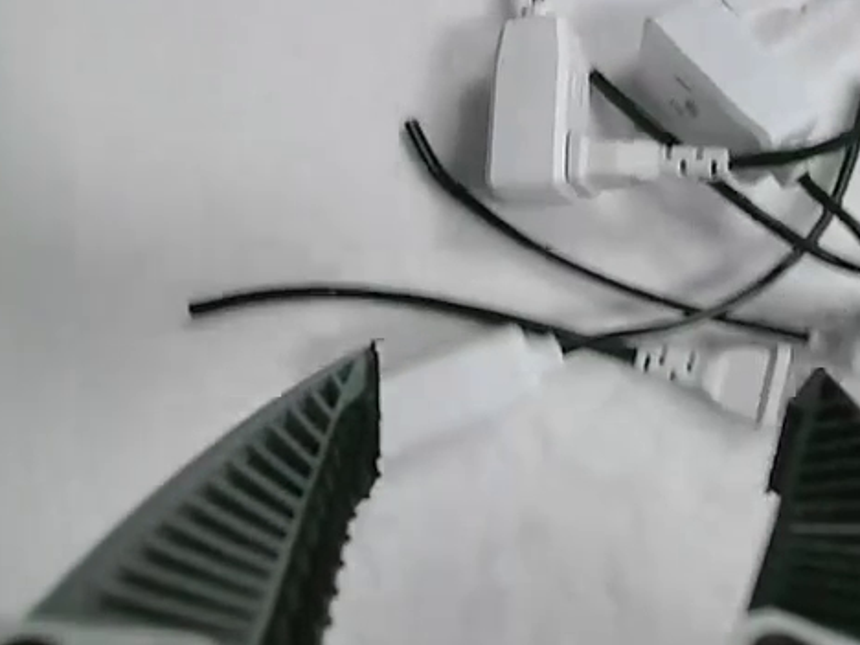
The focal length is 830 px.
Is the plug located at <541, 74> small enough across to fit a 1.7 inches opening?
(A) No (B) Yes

(B)

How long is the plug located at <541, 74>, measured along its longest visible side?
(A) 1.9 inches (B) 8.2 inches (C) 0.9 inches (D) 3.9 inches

(A)

